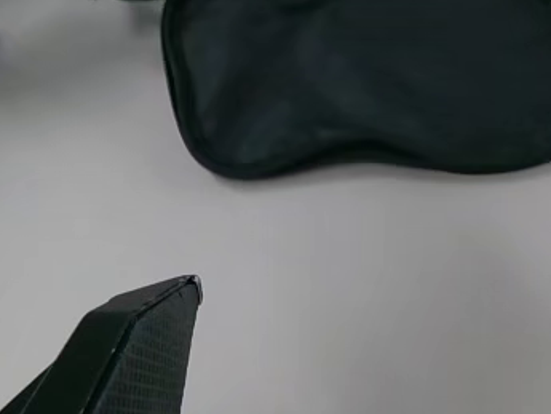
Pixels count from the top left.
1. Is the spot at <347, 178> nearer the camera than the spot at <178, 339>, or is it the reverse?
the spot at <178, 339>
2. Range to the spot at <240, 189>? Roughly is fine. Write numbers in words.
twelve inches
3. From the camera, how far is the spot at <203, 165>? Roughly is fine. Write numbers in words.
twelve inches
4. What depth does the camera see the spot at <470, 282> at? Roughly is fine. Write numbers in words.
ten inches
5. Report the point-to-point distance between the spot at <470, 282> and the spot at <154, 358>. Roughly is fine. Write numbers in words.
eight inches
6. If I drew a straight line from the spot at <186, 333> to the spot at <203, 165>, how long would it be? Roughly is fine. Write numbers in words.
eight inches
